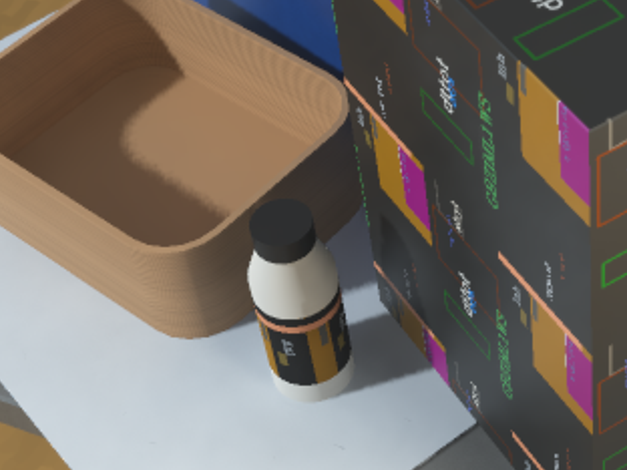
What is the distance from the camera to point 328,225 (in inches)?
36.23

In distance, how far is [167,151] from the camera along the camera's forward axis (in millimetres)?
986

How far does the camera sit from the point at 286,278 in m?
0.789

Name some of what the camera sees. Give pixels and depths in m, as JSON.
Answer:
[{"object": "box", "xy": [523, 171], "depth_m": 0.622}, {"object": "bin", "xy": [153, 149], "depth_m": 0.989}, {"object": "bottle", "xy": [298, 304], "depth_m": 0.796}]

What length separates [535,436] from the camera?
2.483ft

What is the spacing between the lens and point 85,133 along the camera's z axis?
1005 mm

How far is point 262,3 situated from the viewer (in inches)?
38.02

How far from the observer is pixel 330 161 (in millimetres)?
892

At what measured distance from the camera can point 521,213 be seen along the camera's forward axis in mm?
644
